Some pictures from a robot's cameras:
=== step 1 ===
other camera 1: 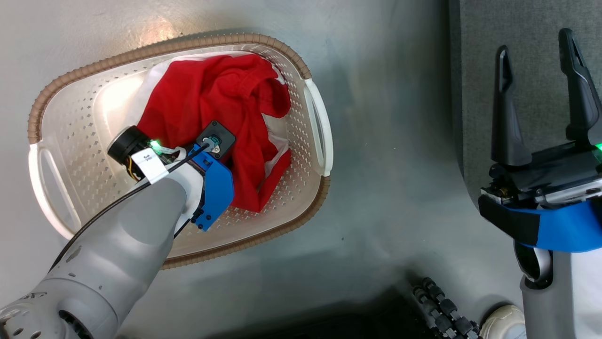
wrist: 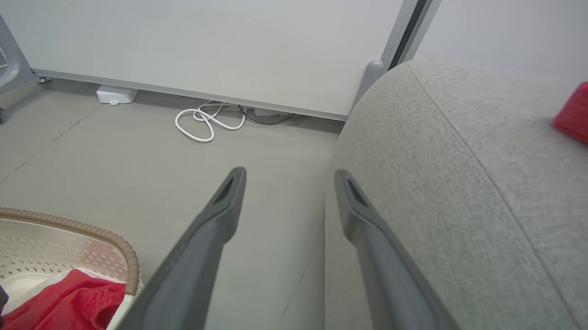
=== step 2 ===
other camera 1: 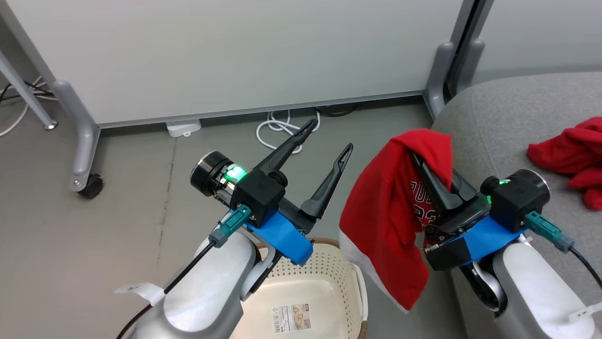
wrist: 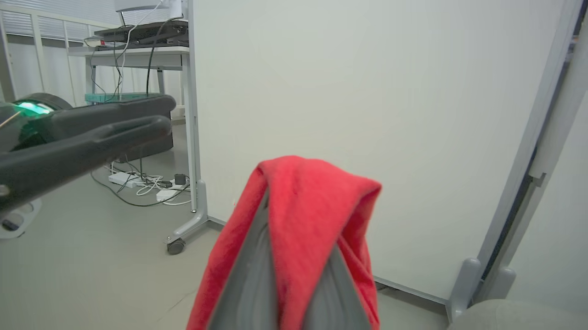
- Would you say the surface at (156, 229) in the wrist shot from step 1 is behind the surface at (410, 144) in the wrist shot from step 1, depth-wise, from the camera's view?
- Yes
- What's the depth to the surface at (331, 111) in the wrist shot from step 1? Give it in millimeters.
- That's 631 millimeters.
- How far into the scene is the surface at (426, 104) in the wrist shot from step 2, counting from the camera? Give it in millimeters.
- About 529 millimeters.
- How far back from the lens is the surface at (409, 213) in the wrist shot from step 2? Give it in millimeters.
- The depth is 616 millimeters.
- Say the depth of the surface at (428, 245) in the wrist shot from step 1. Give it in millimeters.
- That's 124 millimeters.
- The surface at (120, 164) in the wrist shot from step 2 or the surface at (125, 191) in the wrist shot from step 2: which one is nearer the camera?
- The surface at (125, 191) in the wrist shot from step 2 is nearer the lens.
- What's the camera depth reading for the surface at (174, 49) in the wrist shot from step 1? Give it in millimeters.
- I'd estimate 537 millimeters.
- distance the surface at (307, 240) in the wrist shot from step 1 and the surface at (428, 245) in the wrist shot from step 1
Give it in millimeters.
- Looks like 334 millimeters.
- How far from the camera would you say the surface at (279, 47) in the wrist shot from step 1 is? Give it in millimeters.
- Maybe 520 millimeters.
